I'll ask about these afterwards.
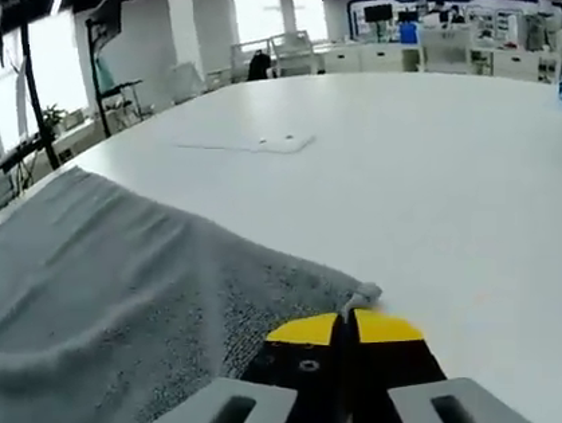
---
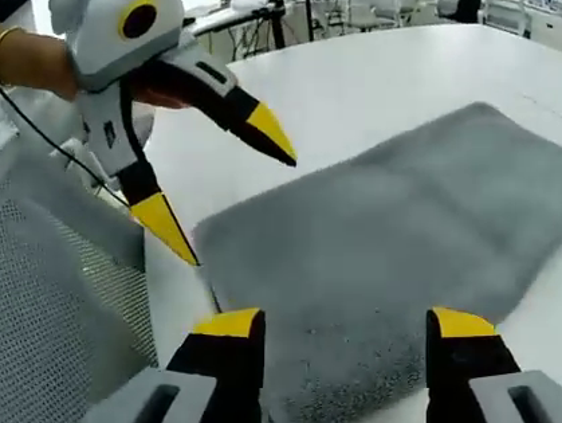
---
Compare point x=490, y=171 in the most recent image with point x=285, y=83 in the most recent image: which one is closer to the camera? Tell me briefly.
The closer one is point x=490, y=171 in the most recent image.
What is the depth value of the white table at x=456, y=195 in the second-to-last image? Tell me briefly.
Estimated at 18.1 centimeters.
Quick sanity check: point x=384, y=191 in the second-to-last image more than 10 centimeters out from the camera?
yes
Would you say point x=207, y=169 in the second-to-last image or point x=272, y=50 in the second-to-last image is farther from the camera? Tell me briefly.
Point x=272, y=50 in the second-to-last image is the farther one.
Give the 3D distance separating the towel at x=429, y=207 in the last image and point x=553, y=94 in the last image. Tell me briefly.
Roughly 42.0 centimeters in a straight line.
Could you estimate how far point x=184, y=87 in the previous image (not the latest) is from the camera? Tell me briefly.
321.2 centimeters or so.
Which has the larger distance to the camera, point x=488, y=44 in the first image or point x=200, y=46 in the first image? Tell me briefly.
Point x=200, y=46 in the first image lies farther out.
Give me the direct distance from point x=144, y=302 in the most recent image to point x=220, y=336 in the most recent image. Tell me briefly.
The distance is about 16.1 centimeters.
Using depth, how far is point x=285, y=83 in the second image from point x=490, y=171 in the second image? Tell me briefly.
approx 36.7 centimeters
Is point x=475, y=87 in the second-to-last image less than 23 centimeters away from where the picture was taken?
no
